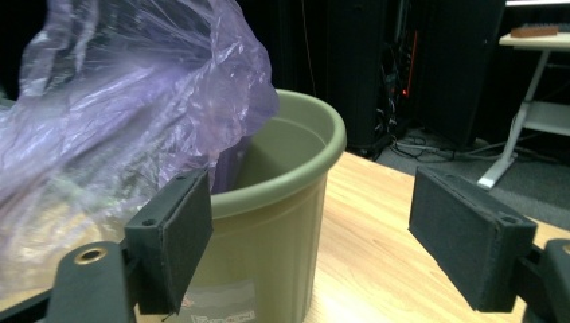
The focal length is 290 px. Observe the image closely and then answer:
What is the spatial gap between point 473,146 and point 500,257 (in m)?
2.122

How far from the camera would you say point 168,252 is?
0.216 ft

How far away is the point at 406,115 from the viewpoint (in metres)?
2.097

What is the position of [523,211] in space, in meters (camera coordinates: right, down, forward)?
(1.119, 0.236, 1.356)

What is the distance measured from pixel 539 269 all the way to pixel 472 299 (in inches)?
0.70

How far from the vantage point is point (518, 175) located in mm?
1610

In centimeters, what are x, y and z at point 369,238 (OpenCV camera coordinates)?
(11.3, 10.3, 39.0)

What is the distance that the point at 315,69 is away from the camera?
1.647m

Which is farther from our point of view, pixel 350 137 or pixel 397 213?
pixel 350 137

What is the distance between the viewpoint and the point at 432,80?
1.816m

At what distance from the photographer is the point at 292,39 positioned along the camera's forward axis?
1514mm

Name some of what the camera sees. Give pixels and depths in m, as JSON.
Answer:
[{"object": "bin", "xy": [282, 202], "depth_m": 0.177}]

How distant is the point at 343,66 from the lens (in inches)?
62.75

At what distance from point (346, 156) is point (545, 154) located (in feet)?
5.967

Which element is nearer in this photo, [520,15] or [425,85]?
[520,15]

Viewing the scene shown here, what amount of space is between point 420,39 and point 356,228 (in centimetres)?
185.3

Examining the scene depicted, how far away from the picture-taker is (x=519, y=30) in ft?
3.938

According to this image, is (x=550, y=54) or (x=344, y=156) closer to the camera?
(x=344, y=156)
